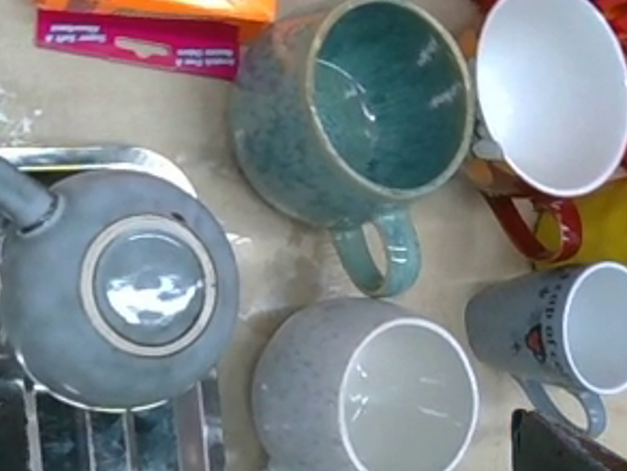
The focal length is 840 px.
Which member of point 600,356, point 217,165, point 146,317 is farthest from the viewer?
point 600,356

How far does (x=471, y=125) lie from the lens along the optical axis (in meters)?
0.398

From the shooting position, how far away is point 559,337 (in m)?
0.416

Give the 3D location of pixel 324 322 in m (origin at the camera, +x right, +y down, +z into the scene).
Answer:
(0.005, 0.040, 0.379)

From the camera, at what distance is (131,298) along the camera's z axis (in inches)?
12.02

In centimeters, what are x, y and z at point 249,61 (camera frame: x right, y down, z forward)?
(-3.0, -8.0, 39.2)

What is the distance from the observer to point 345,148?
0.452m

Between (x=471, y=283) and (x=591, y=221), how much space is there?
7.7cm

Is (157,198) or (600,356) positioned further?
(600,356)

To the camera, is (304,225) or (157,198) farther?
(304,225)

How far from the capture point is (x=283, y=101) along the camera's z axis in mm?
365

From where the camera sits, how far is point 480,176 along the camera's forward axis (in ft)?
1.448

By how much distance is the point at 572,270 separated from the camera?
1.417 feet

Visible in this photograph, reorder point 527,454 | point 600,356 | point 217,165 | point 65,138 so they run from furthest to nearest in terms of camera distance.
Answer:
point 600,356, point 217,165, point 65,138, point 527,454

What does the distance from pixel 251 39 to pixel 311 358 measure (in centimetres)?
16.9

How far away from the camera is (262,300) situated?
430 mm

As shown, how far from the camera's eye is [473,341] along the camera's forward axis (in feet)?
1.610

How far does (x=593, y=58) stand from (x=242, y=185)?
20.7 centimetres

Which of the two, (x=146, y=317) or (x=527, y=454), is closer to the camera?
(x=527, y=454)

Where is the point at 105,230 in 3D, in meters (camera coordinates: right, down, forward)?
(-0.075, -0.002, 0.303)

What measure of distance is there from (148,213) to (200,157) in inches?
4.37

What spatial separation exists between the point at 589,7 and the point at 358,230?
0.175m

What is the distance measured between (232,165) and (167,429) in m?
0.135
